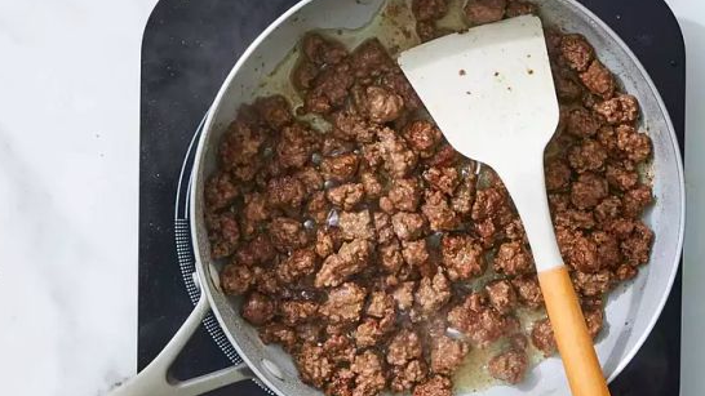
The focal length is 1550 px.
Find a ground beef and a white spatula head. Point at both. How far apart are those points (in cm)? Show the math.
Ground beef: pixel (417, 214), depth ≈ 88.4 cm
White spatula head: pixel (496, 111), depth ≈ 85.3 cm
Offset across the image ≈ 7.1 cm
Depth offset = 88.4 − 85.3 = 3.1 cm
Distance = √(offset across the image² + depth offset²) = √(7.1² + 3.1²) = 7.7 cm
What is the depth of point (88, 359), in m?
0.924
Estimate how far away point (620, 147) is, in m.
0.880
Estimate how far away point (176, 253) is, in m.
0.877
